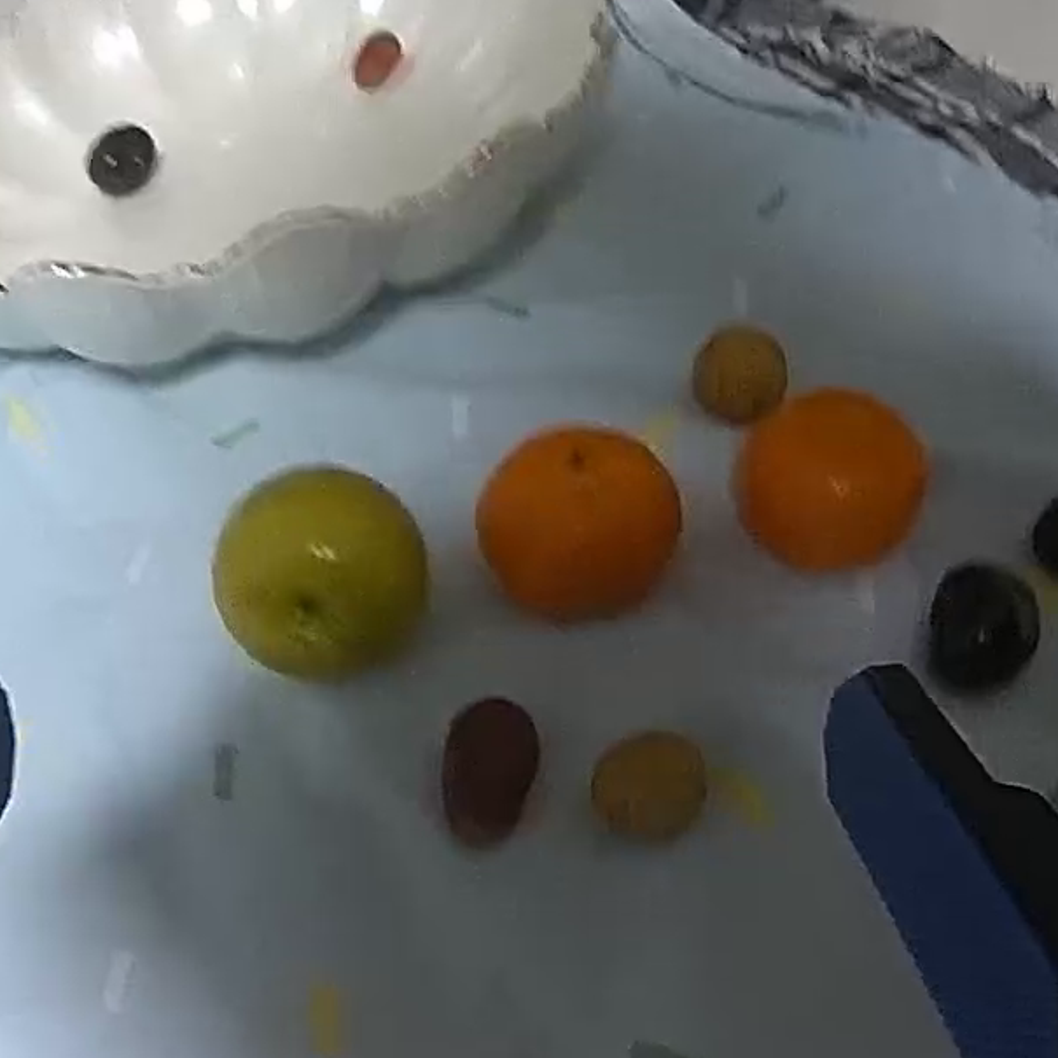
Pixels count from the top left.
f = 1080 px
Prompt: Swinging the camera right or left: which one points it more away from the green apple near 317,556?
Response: Right

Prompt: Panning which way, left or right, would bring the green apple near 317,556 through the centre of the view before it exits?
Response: Left

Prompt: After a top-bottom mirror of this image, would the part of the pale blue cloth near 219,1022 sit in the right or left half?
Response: Left

